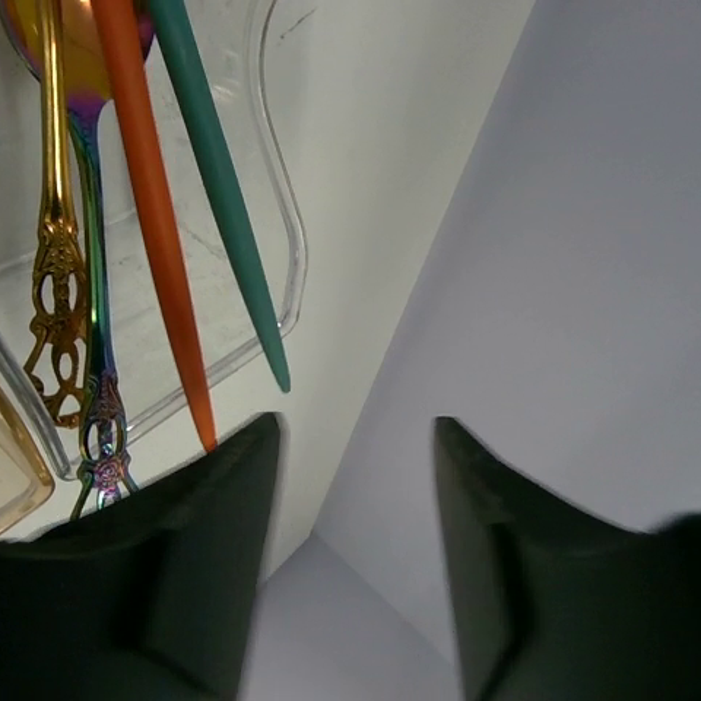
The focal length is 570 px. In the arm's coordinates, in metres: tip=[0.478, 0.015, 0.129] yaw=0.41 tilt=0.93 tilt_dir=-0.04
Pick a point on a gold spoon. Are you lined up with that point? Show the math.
Gold spoon: pixel (56, 219)
Going straight down, the gripper lands at: (97, 204)
Gap right in the picture ≈ -0.014 m
Gap up in the picture ≈ 0.040 m, after correcting for the viewing angle (in raw pixels, the point is below the landing spot)
Picture right, in the arm's axes = (cos(yaw), sin(yaw)) = (cos(0.41), sin(0.41)) = (0.917, 0.399)
Picture up, in the arm's axes = (-sin(yaw), cos(yaw)) = (-0.399, 0.917)
Move = gap right × picture right + gap up × picture up = -0.014 × (0.917, 0.399) + 0.040 × (-0.399, 0.917) = (-0.029, 0.031) m
Target = tip + move = (0.478, 0.015) + (-0.029, 0.031) = (0.449, 0.046) m
Length of the move = √((-0.029)² + 0.031²) = 0.042 m
Lined up (within 0.02 m)? 0.042 ≥ 0.02, so no
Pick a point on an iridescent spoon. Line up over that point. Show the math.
Iridescent spoon: pixel (98, 365)
Going straight down, the gripper lands at: (97, 204)
Gap right in the picture ≈ -0.031 m
Gap up in the picture ≈ 0.018 m, after correcting for the viewing angle (in raw pixels, the point is below the landing spot)
Picture right, in the arm's axes = (cos(yaw), sin(yaw)) = (cos(0.41), sin(0.41)) = (0.917, 0.399)
Picture up, in the arm's axes = (-sin(yaw), cos(yaw)) = (-0.399, 0.917)
Move = gap right × picture right + gap up × picture up = -0.031 × (0.917, 0.399) + 0.018 × (-0.399, 0.917) = (-0.036, 0.004) m
Target = tip + move = (0.478, 0.015) + (-0.036, 0.004) = (0.442, 0.019) m
Length of the move = √((-0.036)² + 0.004²) = 0.036 m
Lined up before the move (within 0.02 m)? 0.036 ≥ 0.02, so no
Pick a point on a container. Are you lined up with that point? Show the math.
Container: pixel (289, 234)
Going straight down, the gripper lands at: (97, 204)
Gap right in the picture ≈ 0.064 m
Gap up in the picture ≈ -0.094 m
Picture right, in the arm's axes = (cos(yaw), sin(yaw)) = (cos(0.41), sin(0.41)) = (0.917, 0.399)
Picture up, in the arm's axes = (-sin(yaw), cos(yaw)) = (-0.399, 0.917)
Move = gap right × picture right + gap up × picture up = 0.064 × (0.917, 0.399) + (-0.094) × (-0.399, 0.917) = (0.096, -0.061) m
Target = tip + move = (0.478, 0.015) + (0.096, -0.061) = (0.574, -0.046) m
Length of the move = √(0.096² + (-0.061)²) = 0.114 m
Lined up (within 0.02 m)? 0.114 ≥ 0.02, so no
